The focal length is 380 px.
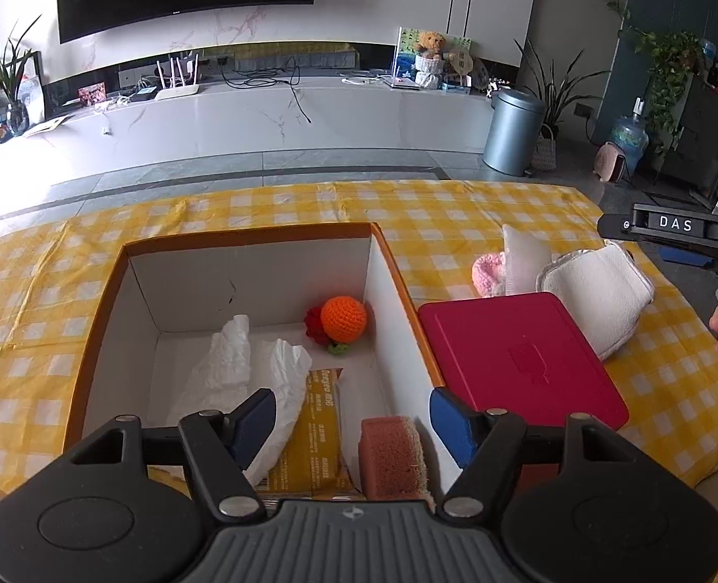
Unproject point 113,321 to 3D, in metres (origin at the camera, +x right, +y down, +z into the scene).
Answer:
(-0.174, 0.020, 0.231)

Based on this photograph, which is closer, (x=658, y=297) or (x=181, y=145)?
(x=658, y=297)

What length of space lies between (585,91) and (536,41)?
1.716ft

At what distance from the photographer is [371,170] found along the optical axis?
4.972 feet

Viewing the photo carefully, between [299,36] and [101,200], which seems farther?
[299,36]

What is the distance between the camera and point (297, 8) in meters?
1.361

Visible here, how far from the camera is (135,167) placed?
145.5 centimetres

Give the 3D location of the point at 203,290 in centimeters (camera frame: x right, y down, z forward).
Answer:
(-13.3, -0.2, 31.0)

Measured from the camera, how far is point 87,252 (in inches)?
16.34

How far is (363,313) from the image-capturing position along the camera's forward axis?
1.074 ft

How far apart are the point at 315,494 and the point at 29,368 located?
0.322 m

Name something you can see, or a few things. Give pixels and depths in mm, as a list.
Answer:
- open cardboard box [110,321]: 226 mm
- metal bin [512,132]: 1541 mm
- orange crocheted ball [346,319]: 323 mm
- pink sponge [389,457]: 206 mm
- red lid [515,352]: 216 mm
- yellow tissue pack [315,434]: 249 mm

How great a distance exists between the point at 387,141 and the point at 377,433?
1.661 metres

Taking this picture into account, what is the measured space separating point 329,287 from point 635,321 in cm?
33.9

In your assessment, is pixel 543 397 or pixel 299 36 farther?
pixel 299 36

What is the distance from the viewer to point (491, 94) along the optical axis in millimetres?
1613

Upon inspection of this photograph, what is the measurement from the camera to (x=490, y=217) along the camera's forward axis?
1.808ft

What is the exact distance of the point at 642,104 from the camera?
178.6 cm
